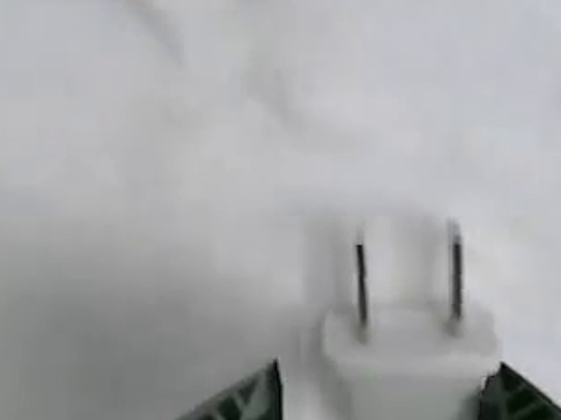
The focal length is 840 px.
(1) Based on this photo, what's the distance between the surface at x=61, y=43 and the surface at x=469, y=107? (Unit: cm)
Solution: approx. 5.0 cm
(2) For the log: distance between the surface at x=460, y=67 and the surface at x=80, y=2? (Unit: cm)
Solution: approx. 4.6 cm
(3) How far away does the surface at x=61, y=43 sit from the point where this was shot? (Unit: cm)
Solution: approx. 10.2 cm
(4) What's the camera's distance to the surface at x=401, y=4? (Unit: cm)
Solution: approx. 9.8 cm
